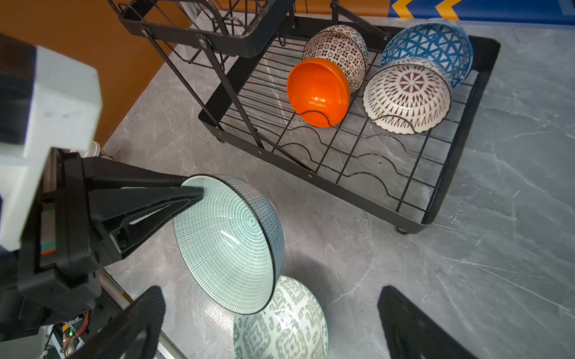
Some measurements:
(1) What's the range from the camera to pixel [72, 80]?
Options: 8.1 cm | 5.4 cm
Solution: 8.1 cm
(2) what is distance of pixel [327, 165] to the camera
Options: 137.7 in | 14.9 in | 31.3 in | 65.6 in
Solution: 14.9 in
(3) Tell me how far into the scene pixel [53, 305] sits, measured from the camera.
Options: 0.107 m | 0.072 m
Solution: 0.107 m
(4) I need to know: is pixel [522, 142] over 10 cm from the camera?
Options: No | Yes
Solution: Yes
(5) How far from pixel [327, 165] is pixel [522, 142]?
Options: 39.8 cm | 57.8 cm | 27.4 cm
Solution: 27.4 cm
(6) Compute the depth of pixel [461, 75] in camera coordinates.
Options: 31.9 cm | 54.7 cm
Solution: 31.9 cm
